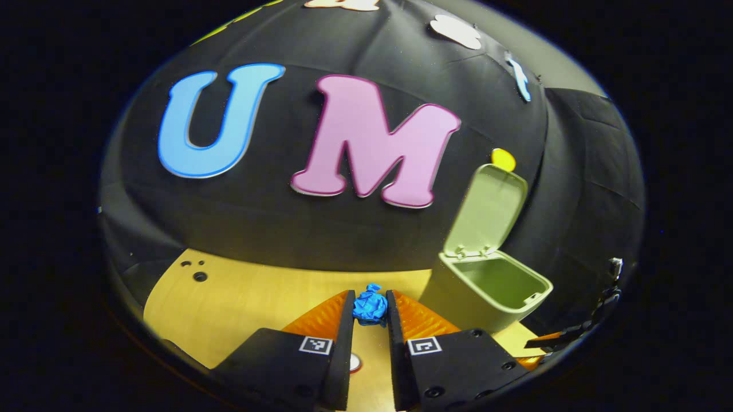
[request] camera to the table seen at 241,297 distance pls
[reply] 0.353 meters.
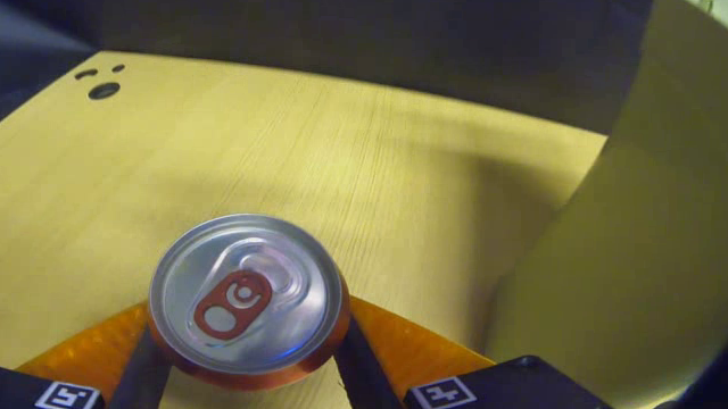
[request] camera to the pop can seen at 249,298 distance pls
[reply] 0.090 meters.
